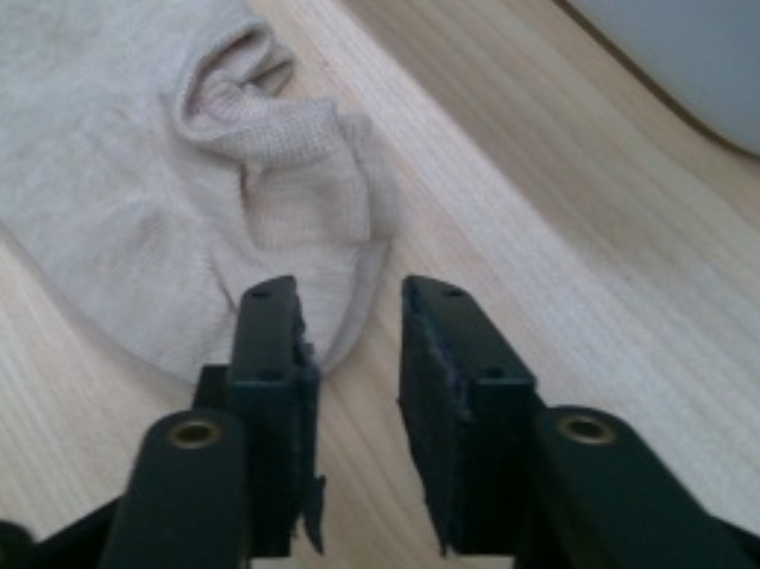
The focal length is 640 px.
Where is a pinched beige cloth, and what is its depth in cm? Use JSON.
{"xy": [177, 186], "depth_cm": 16.4}
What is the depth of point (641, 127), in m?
0.161
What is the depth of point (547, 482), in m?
0.065
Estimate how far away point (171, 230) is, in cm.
16.0
